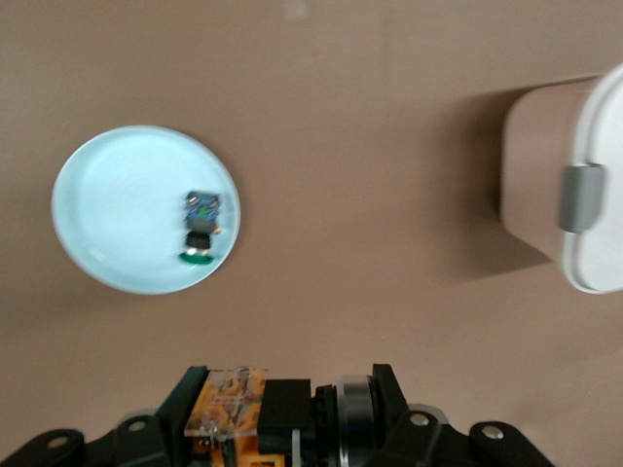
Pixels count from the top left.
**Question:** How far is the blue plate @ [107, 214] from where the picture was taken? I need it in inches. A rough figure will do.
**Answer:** 16

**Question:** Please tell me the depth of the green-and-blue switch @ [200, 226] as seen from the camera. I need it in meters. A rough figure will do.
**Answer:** 0.41

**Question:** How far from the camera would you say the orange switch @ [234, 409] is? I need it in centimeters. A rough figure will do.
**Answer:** 13

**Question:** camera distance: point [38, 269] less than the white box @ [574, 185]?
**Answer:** no

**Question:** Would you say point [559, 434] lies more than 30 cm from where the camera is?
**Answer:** yes

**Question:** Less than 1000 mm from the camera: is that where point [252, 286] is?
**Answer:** yes

